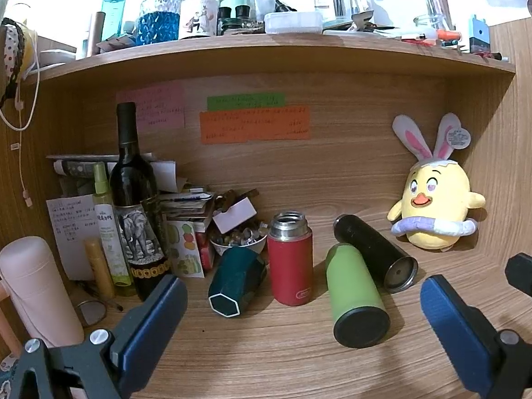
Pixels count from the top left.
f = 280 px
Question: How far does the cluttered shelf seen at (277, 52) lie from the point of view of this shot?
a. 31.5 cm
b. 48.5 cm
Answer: a

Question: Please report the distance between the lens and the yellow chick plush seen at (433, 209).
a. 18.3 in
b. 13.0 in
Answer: a

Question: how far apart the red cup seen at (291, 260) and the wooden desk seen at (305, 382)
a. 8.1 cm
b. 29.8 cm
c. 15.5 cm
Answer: c

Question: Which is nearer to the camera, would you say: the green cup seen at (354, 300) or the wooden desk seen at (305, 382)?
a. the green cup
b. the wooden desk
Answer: b

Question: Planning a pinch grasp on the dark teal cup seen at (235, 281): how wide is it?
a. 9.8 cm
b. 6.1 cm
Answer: b

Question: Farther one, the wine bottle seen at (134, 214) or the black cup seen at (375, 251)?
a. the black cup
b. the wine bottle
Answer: a

